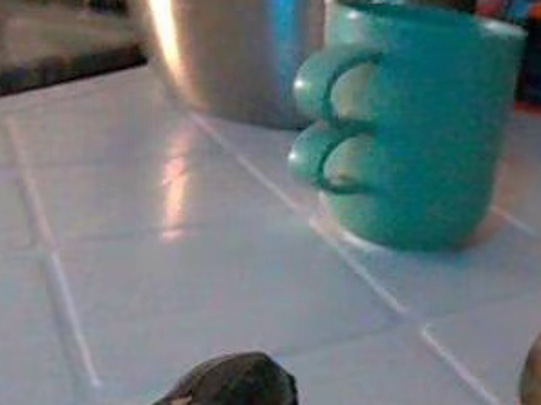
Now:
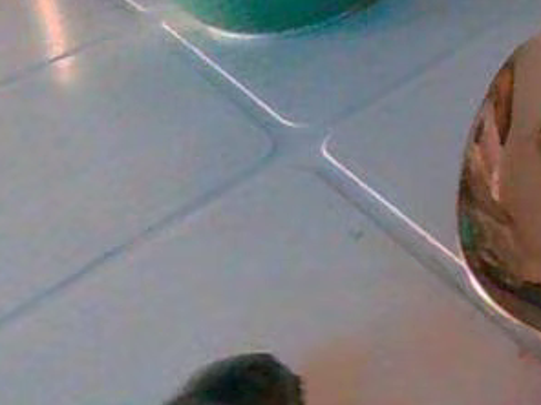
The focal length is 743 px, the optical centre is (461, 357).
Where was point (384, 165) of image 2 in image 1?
[465, 350]
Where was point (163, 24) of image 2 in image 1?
[310, 221]
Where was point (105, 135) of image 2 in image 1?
[274, 281]
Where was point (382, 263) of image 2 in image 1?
[462, 404]
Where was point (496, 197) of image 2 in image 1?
out of view
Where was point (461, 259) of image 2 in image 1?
out of view
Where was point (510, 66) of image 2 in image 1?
out of view
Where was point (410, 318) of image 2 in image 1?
out of view
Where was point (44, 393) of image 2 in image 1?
out of view
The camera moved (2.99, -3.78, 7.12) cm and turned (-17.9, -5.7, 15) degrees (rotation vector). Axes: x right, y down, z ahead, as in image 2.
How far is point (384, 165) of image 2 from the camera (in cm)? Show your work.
Same point in image 1: (465, 350)
Lens distortion: small
Without the rotation = (465, 350) rotated by (17.9, 5.7, -15) degrees = (507, 100)
Disparity in x = 507 - 384 = 123 px
Pixels from centre = 507 - 461 = 46 px
Depth = (focal length * move right - pixels from centre * move ahead) / disparity = (743 * 2.99 - 46 * 7.12) / 123 = (2221.57 - 327.52) / 123 = 1894.05 / 123 = 15.4 cm
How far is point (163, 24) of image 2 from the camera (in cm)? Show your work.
Same point in image 1: (310, 221)
Lens distortion: small
Without the rotation = (310, 221) rotated by (17.9, 5.7, -15) degrees = (309, 6)
Disparity in x = 309 - 163 = 146 px
Pixels from centre = 309 - 461 = -152 px
Depth = (focal length * move right - pixels from centre * move ahead) / disparity = (743 * 2.99 - (-152) * 7.12) / 146 = (2221.57 - (-1082.24)) / 146 = 3303.81 / 146 = 22.6 cm
